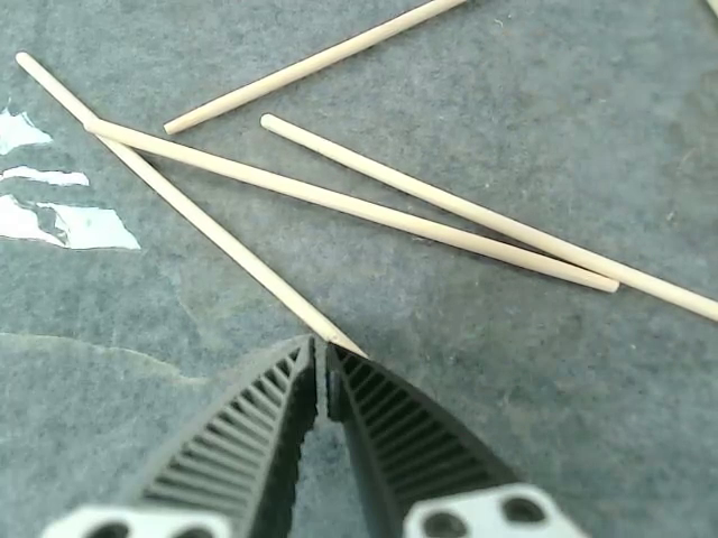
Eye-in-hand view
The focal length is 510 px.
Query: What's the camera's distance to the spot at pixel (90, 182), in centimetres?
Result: 18.3 cm
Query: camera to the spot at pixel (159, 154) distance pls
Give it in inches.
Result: 7.3 in
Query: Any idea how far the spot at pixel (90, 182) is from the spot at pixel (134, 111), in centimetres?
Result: 3.3 cm
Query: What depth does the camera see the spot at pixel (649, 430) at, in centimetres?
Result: 15.4 cm
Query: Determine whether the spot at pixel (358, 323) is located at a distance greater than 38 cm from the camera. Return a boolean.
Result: false
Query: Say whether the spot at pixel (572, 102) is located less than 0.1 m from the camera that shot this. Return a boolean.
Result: false
